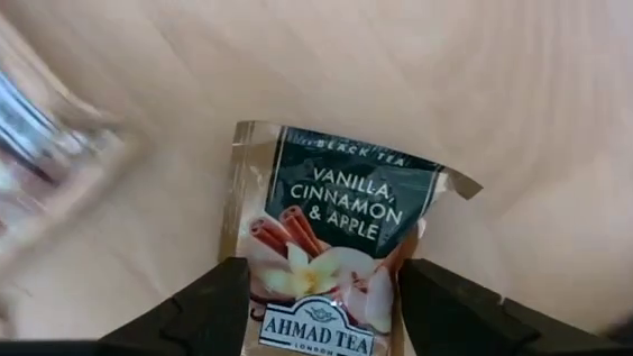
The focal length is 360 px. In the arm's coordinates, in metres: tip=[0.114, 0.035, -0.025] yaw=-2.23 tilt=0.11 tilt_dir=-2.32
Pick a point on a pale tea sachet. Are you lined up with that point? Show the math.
Pale tea sachet: at (337, 230)
Spot straight below the gripper: (324, 266)
Gap right in the picture: about 0.001 m
Gap up in the picture: about 0.017 m
Picture right, in the arm's axes = (cos(yaw), sin(yaw)) = (cos(-2.23), sin(-2.23)) = (-0.612, -0.790)
Picture up, in the arm's axes = (-sin(yaw), cos(yaw)) = (0.790, -0.612)
Move = gap right * picture right + gap up * picture up = 0.001 * (-0.612, -0.790) + 0.017 * (0.790, -0.612) = (0.013, -0.011) m
Goal = tip + move = (0.114, 0.035) + (0.013, -0.011) = (0.127, 0.024) m
Length of the move = sqrt(0.013^2 + (-0.011)^2) = 0.017 m
Lined up (within 0.02 m)? 0.017 < 0.02, so yes
